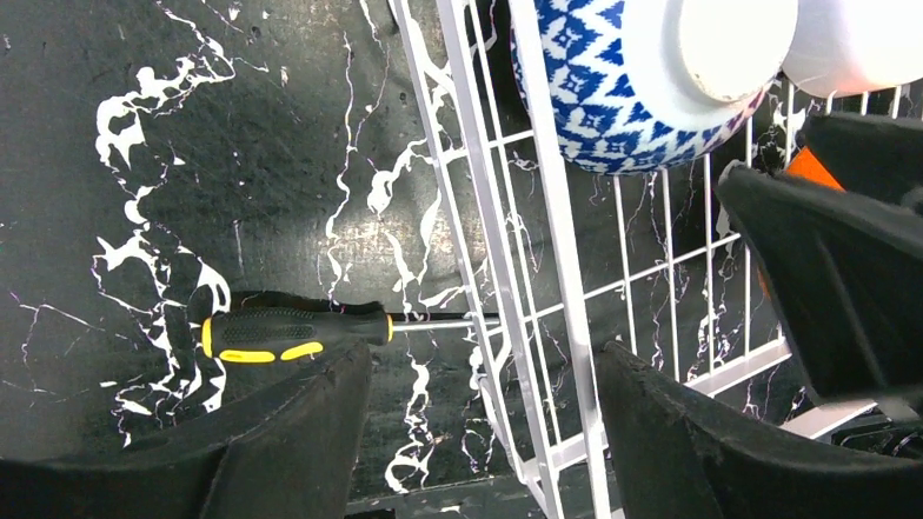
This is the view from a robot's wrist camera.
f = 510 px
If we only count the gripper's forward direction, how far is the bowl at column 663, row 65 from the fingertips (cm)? 8.3 cm ahead.
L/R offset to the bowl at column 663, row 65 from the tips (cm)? It comes to 6.0 cm to the right.
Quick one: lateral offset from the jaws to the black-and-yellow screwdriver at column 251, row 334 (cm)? Looks like 10.3 cm to the left.
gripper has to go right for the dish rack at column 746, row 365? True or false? true
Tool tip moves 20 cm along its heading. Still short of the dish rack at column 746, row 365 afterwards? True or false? false
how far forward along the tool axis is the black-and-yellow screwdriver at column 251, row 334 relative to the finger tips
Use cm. 4.4 cm more.
